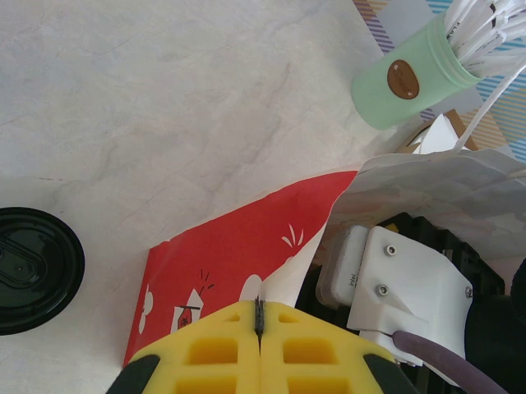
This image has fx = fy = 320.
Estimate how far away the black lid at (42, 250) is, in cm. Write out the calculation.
True span ≈ 8.4 cm
Edges: (42, 212), (42, 323)
Apparent span = 323 - 212 = 111 px
Distance = focal length * true span / apparent span = 320 * 8.4 / 111 = 24.2 cm
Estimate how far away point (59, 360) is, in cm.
25.7
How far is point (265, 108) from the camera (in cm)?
42.8
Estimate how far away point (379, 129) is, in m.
0.538
